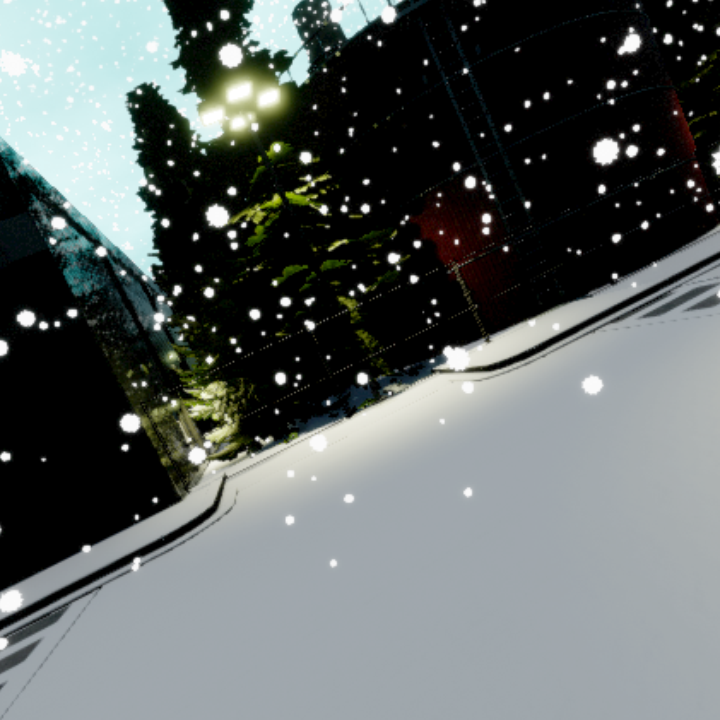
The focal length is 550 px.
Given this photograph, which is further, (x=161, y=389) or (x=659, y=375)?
(x=161, y=389)

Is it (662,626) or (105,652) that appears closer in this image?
(662,626)

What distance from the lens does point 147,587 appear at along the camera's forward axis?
9.32 metres

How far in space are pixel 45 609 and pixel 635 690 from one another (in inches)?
455

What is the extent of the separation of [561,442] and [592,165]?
1659 cm

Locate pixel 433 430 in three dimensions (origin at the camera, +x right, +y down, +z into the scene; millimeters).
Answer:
(1497, 1426, 10779)

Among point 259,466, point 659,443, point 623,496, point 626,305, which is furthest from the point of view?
point 259,466

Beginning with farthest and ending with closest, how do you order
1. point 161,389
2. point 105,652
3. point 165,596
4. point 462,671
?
point 161,389
point 165,596
point 105,652
point 462,671

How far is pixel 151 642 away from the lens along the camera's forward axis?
677 centimetres

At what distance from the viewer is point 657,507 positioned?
4340 mm

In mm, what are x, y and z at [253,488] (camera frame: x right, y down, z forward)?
(-2585, 3222, 13636)

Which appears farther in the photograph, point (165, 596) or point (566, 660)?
point (165, 596)

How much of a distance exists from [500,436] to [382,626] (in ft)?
14.3

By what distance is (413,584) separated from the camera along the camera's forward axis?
5039 millimetres

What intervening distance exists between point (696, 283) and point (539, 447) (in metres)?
8.97

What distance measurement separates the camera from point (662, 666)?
2805 mm

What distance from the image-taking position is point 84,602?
408 inches

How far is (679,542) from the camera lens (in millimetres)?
3761

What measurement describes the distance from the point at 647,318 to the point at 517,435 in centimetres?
580

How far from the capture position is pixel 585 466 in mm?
5786

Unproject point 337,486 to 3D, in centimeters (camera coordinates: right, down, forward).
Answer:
(-38, 235, 998)

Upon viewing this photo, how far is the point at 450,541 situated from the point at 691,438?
2641 millimetres

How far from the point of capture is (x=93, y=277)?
19.9 m
